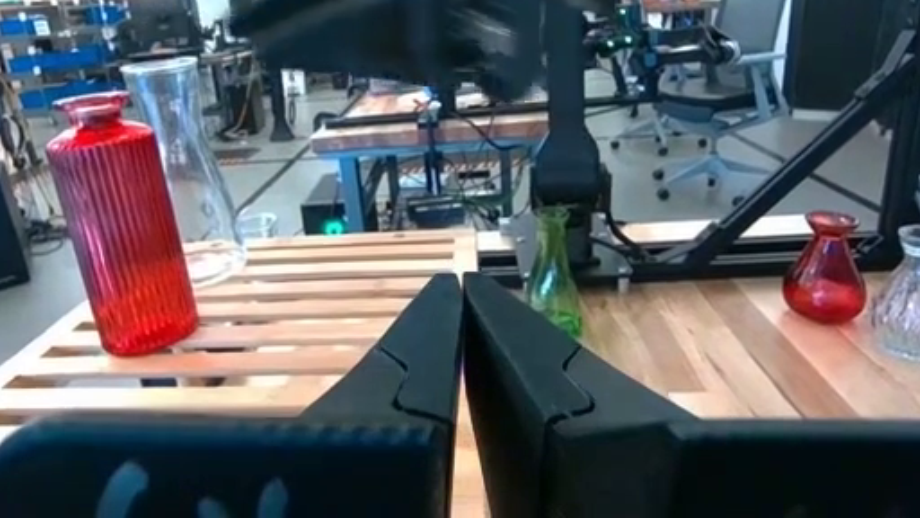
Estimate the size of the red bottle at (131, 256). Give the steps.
Actual span ≈ 13.5 cm
Endpoints: (87, 96), (157, 349)
Apparent span = √((157 − 87)² + (349 − 96)²) = 263 px
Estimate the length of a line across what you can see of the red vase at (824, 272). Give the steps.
Actual span ≈ 10.9 cm
Endpoints: (824, 211), (824, 322)
Apparent span = 322 − 211 = 111 px
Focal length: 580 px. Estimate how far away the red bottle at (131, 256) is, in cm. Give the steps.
Distance from the camera = focal length × actual span ÷ apparent span = 580 × 13.5 ÷ 263 = 29.8 cm
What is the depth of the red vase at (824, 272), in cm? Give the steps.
Distance from the camera = focal length × actual span ÷ apparent span = 580 × 10.9 ÷ 111 = 57.0 cm
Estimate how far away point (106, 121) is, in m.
0.290
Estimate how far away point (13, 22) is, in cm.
467.2
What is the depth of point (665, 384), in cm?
50.6
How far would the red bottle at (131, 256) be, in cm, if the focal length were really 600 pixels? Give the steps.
Distance from the camera = focal length × actual span ÷ apparent span = 600 × 13.5 ÷ 263 = 30.8 cm
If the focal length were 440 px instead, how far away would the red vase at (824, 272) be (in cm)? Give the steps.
Distance from the camera = focal length × actual span ÷ apparent span = 440 × 10.9 ÷ 111 = 43.2 cm
